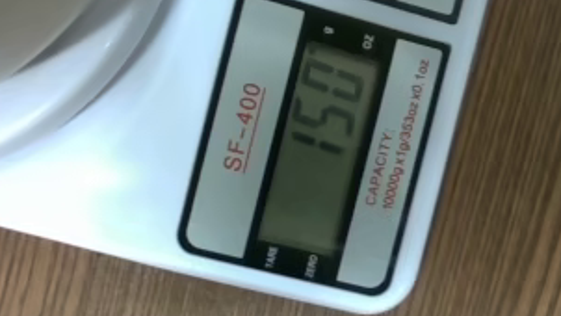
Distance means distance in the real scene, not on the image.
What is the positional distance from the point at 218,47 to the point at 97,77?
1.15 inches

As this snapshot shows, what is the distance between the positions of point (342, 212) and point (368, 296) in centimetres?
2.3

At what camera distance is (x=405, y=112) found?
154 mm

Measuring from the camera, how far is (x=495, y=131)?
16.6 cm

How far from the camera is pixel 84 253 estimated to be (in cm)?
18.0

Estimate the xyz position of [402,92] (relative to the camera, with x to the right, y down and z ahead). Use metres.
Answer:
(0.031, -0.017, 0.154)

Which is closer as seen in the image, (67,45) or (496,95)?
(67,45)

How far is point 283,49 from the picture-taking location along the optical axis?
15.4 cm

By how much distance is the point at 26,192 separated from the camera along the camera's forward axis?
0.519 feet

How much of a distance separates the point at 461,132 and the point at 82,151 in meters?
0.10

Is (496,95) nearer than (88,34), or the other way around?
(88,34)

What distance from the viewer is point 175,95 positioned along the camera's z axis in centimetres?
15.5

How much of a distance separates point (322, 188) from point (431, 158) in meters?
0.03

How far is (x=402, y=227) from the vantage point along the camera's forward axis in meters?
0.15

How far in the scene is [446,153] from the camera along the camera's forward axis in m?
0.15

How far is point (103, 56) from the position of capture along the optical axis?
5.84 inches

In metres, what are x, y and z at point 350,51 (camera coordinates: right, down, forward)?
(0.018, -0.027, 0.154)

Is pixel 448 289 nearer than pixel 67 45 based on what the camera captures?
No

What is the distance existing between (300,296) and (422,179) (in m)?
0.04

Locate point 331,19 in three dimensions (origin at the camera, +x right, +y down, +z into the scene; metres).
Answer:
(0.013, -0.035, 0.154)
